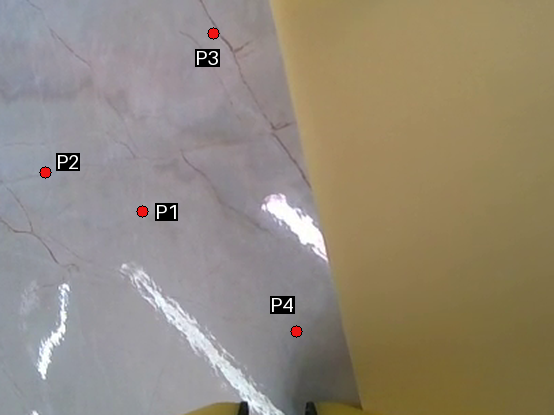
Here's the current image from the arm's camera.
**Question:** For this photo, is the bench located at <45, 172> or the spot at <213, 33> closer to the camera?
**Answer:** The spot at <213, 33>

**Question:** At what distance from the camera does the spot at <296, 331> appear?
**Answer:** 9.1 cm

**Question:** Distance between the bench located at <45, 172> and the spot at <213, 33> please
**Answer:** 6.2 cm

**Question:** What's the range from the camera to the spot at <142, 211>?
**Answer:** 11.0 cm

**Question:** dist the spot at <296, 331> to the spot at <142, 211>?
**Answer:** 4.1 cm

